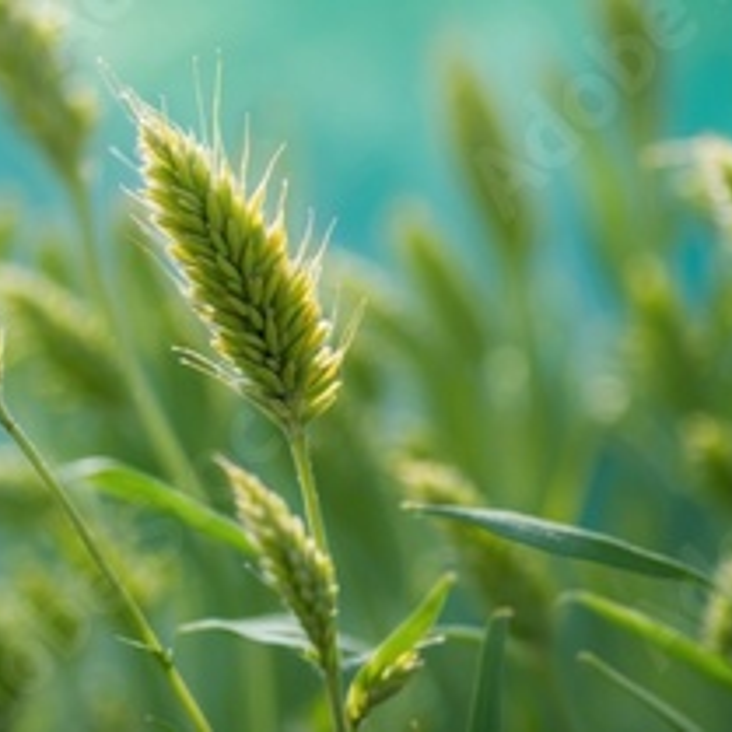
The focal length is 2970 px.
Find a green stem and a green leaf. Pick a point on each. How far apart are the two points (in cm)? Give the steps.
Green stem: at (127, 351), depth ≈ 90.8 cm
Green leaf: at (565, 541), depth ≈ 63.0 cm
Difference in the image plane ≈ 10.4 cm
Depth difference = 90.8 - 63.0 = 27.8 cm
Total distance = sqrt(difference in the image plane^2 + depth difference^2) = sqrt(10.4^2 + 27.8^2) = 29.7 cm
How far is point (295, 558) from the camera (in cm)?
58.7
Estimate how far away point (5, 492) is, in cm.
108.2
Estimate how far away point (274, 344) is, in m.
0.603
